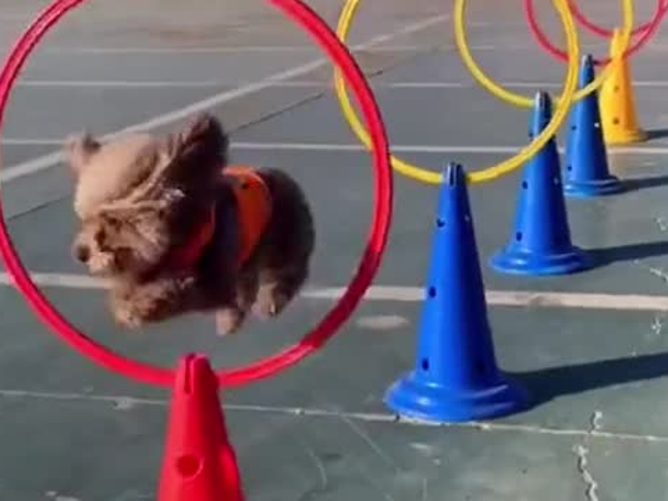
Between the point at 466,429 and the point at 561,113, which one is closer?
the point at 466,429

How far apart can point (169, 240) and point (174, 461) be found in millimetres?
856

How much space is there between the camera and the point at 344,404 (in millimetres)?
5039

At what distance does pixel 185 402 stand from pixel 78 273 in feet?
12.7

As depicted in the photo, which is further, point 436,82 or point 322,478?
point 436,82

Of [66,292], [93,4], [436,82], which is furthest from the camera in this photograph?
[93,4]

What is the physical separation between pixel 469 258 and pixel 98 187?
2624 millimetres

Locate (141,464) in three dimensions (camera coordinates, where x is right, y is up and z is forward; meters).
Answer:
(-0.63, -0.70, 4.61)

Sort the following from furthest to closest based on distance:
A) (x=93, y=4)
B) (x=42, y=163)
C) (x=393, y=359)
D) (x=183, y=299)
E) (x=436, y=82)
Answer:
(x=93, y=4) → (x=436, y=82) → (x=42, y=163) → (x=393, y=359) → (x=183, y=299)

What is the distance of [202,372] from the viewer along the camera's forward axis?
10.4ft

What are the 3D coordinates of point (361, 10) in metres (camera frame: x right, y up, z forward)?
(0.40, 3.54, 20.89)

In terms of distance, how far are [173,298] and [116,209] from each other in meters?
0.21

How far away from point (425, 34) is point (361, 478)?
43.4ft

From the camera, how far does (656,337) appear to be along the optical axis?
5635mm

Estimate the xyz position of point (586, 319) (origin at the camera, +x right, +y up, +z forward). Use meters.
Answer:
(1.06, -0.29, 5.90)

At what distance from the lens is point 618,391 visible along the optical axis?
16.6 ft

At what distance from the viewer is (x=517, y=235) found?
262 inches

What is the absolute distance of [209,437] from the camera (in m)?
3.21

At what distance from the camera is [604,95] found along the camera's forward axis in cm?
984

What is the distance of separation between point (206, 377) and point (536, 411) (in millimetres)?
2023

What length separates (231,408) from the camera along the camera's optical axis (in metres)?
5.05

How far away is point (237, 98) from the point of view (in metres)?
12.3

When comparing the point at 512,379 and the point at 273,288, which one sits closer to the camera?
the point at 273,288
